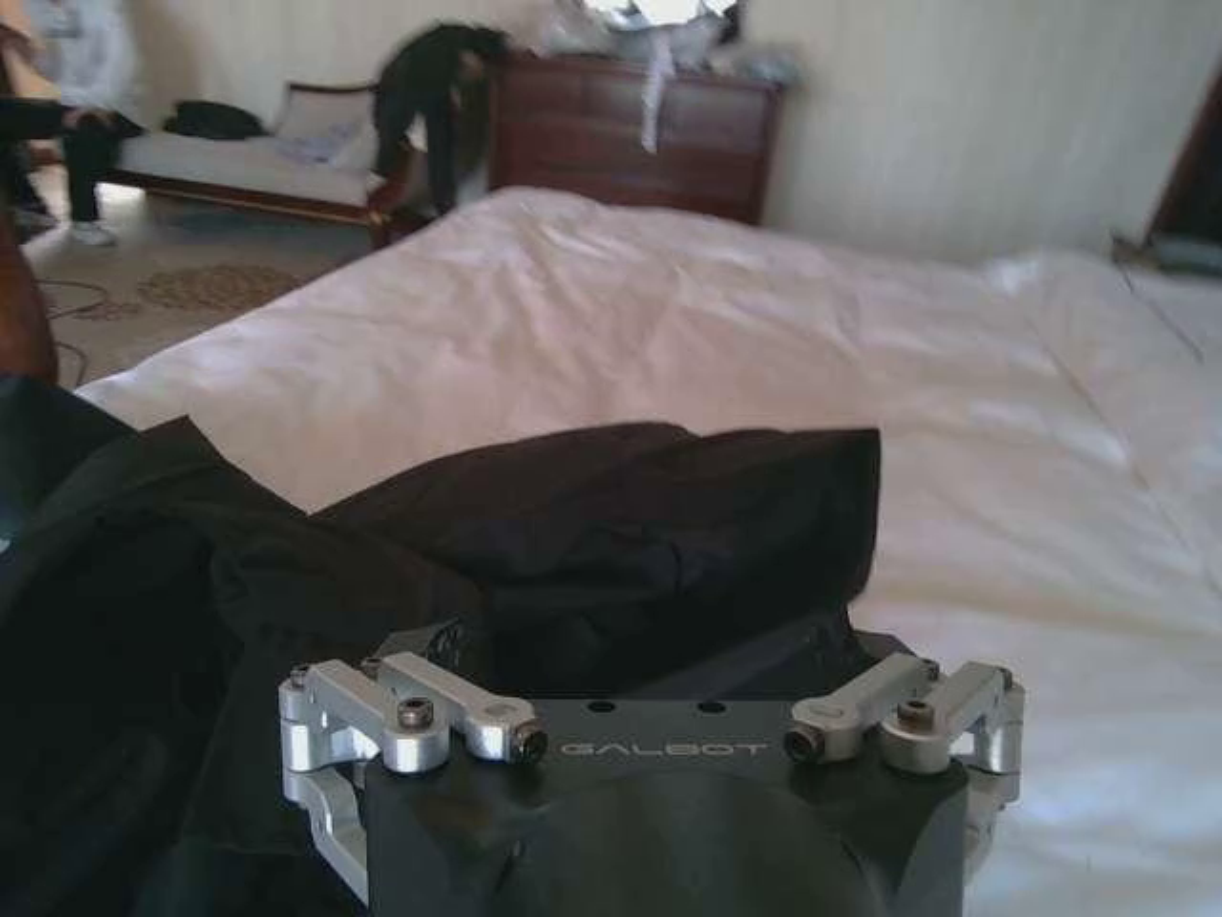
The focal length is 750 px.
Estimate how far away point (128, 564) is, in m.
0.285
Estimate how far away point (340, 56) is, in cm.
355.5
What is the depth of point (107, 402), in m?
0.698
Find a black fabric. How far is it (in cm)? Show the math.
Pixel: (197, 119)
Endpoints: (174, 115), (264, 128)
Span in pixels = sqrt((264 - 174)^2 + (128 - 115)^2) = 91 px
Real span ≈ 41.8 cm
Distance from the camera = focal length * real span / span in pixels = 750 * 41.8 / 91 = 344.5 cm
